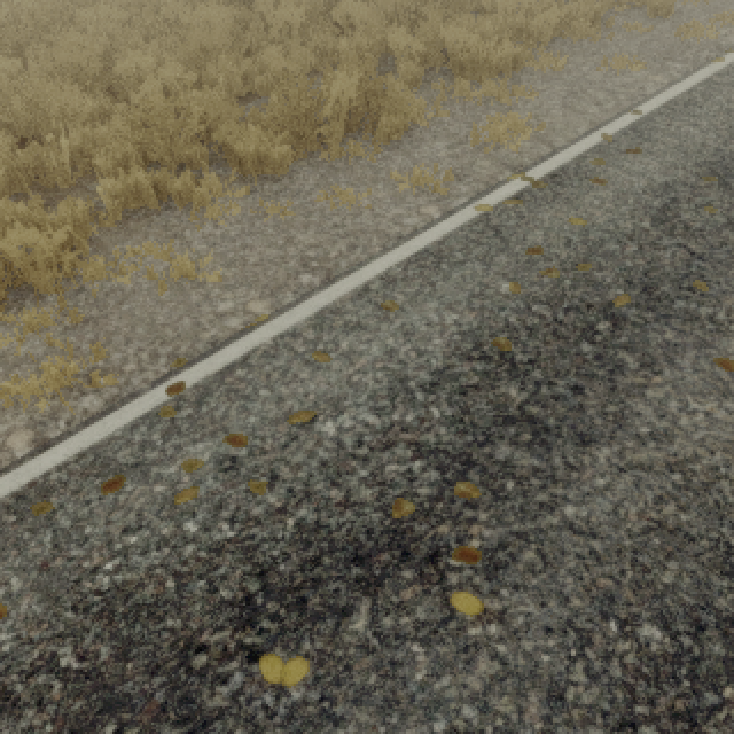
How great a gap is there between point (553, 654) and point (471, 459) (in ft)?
4.01

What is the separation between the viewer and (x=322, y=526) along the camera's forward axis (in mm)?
3901

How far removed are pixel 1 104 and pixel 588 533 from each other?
320 inches

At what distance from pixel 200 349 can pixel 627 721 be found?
11.7 feet

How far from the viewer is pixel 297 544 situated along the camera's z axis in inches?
150

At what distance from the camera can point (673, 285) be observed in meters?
5.54

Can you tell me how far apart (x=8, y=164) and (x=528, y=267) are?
4924mm

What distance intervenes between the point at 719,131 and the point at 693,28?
313 centimetres

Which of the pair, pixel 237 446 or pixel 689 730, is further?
pixel 237 446

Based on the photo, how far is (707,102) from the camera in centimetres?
804

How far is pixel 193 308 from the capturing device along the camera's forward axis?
5688mm

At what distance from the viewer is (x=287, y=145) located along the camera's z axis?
7.01 meters

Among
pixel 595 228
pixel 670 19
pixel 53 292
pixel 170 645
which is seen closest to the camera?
pixel 170 645

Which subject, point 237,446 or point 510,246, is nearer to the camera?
point 237,446

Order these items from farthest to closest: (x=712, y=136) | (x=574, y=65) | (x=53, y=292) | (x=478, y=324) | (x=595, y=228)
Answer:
1. (x=574, y=65)
2. (x=712, y=136)
3. (x=595, y=228)
4. (x=53, y=292)
5. (x=478, y=324)

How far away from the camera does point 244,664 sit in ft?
10.8

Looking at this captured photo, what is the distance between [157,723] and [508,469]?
227cm

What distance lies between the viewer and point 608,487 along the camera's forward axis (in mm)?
4102

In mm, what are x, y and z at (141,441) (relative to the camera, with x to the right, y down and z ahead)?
(-1400, 475, 4418)

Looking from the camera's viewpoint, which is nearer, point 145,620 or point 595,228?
point 145,620

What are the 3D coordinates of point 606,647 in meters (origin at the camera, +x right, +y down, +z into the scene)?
(1.10, 1.32, 3.39)

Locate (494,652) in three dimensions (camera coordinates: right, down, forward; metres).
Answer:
(0.58, 1.34, 3.36)

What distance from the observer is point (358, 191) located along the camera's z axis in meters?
7.03
